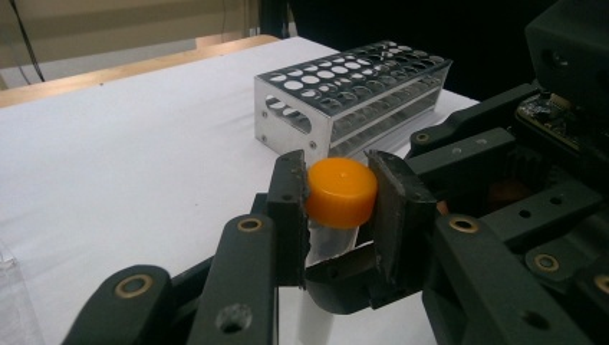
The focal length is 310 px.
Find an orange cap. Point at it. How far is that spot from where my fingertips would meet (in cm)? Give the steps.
Where the fingertips would meet: at (331, 178), depth ~ 11.2 cm
Orange cap: at (341, 178), depth ~ 9.9 cm
Forward = object depth - fingertip depth = 9.9 - 11.2 = -1.3 cm
Right of the fingertips ~ 0.2 cm
Down from the fingertips ~ 0.0 cm
Distance = sqrt(forward**2 + right**2 + down**2) = sqrt((-1.3)**2 + 0.2**2 + 0.0**2) = 1.3 cm
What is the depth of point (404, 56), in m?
0.393
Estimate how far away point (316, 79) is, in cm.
31.8
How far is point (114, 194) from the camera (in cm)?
27.2
